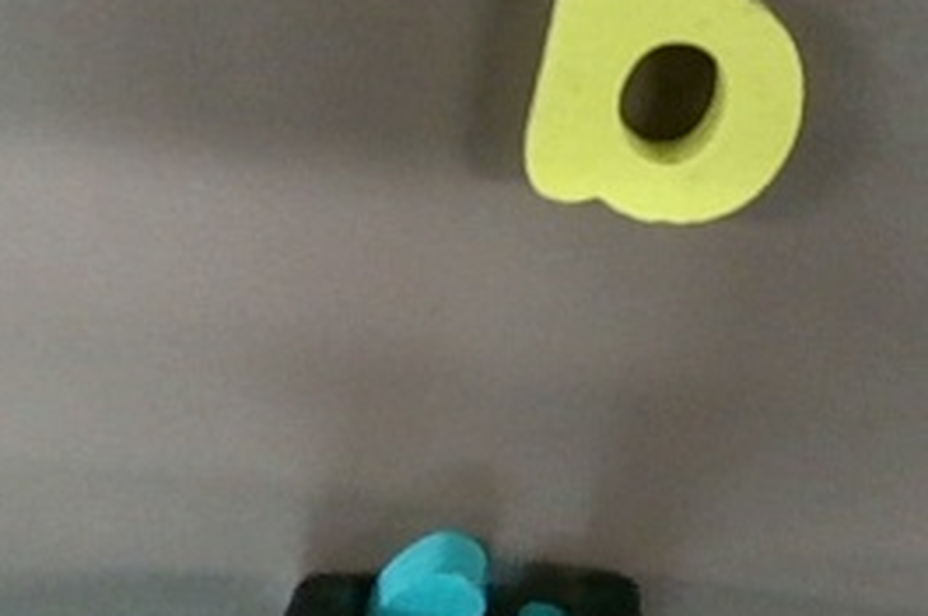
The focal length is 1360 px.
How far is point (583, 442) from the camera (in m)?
0.150
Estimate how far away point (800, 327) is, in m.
0.145
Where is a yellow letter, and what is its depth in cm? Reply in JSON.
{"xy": [618, 8], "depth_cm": 12.7}
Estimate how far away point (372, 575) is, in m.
0.155
